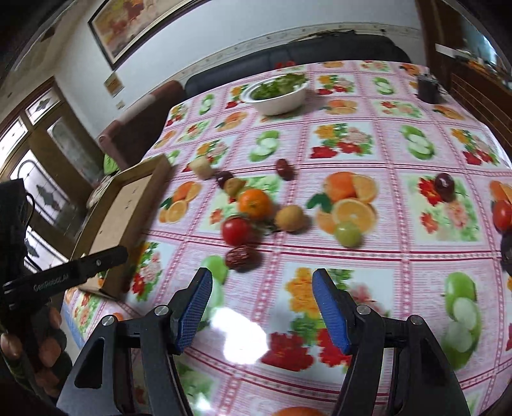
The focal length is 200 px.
Counting pixel columns from the left edge, does the dark red date sit in a higher-numbered column than the green grape seen at x=348, y=233? Answer: No
Suppose the robot is aiming for the tomato seen at x=236, y=231 but is positioned above the green grape seen at x=348, y=233 by mistake. To fix this, should it move right or left? Answer: Left
